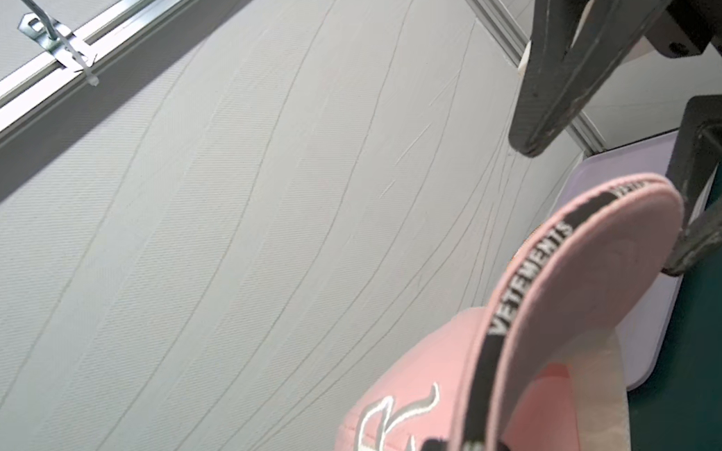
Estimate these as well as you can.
[request] Find the distance between the surface at (x=96, y=30) and the camera. (in metres)
[reply] Approximately 0.482 m.
[request] How far do you reckon the surface at (x=155, y=168) is from the surface at (x=202, y=364) in metres?
[reply] Approximately 0.198 m.
[request] Estimate the camera's range to the surface at (x=155, y=168). (in metres)
[reply] Maybe 0.547 m.
[request] Is the surface at (x=202, y=364) less than 1 m out from the lens?
[reply] yes
[request] distance from camera to the surface at (x=237, y=433) in metres?
[reply] It's roughly 0.548 m from the lens.
[request] How far away does the surface at (x=309, y=224) sit from the point where this was shot in metres?
[reply] Close to 0.603 m.
[request] What's the distance to the surface at (x=196, y=409) from the camera position in metres?
[reply] About 0.536 m.
